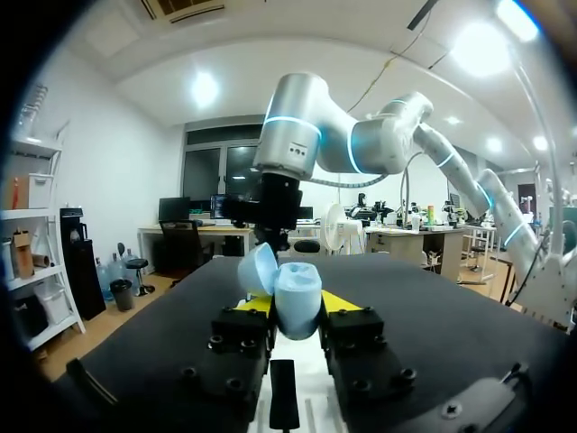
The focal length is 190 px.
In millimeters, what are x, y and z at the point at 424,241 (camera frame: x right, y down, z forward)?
(1372, 224, 1709)

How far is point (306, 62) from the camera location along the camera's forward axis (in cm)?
148.4

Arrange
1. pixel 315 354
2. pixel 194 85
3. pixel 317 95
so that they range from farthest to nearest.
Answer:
pixel 194 85
pixel 317 95
pixel 315 354

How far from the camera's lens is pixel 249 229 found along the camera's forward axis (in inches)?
82.71

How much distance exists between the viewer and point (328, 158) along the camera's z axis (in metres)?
0.306

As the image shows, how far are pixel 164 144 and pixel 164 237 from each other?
179.1 cm

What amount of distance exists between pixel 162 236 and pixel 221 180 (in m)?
1.295

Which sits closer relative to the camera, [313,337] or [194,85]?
[313,337]

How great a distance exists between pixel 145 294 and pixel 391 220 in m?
3.291

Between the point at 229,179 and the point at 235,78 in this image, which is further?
the point at 229,179

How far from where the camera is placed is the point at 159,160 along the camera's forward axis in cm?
225.0

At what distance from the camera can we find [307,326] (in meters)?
0.109

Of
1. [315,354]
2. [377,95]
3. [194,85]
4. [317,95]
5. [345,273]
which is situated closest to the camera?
[315,354]

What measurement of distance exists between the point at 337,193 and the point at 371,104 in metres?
1.487

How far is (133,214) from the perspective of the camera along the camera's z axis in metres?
1.786

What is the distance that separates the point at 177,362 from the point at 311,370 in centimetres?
15.4

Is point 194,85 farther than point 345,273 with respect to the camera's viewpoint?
Yes

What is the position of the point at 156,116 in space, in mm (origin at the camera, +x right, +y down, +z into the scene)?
(-2164, -1597, 1989)

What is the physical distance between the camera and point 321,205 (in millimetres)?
2848

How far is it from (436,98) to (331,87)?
151.4cm

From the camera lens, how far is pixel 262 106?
2.415 meters

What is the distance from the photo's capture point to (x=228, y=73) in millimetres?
1547

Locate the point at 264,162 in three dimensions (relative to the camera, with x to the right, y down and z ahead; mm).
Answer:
(-47, -83, 263)
